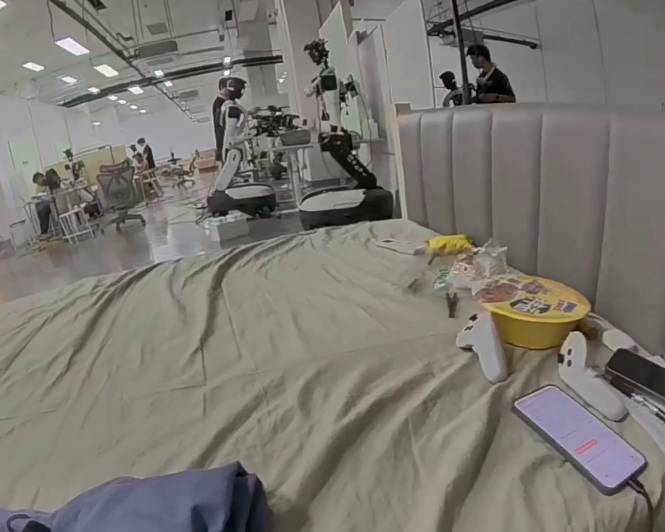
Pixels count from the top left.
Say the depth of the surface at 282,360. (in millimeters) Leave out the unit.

574

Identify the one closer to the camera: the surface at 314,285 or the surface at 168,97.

surface at 314,285

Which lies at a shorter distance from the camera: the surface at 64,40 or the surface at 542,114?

surface at 542,114

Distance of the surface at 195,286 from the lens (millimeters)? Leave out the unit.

922

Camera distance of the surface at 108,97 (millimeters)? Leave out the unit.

6545

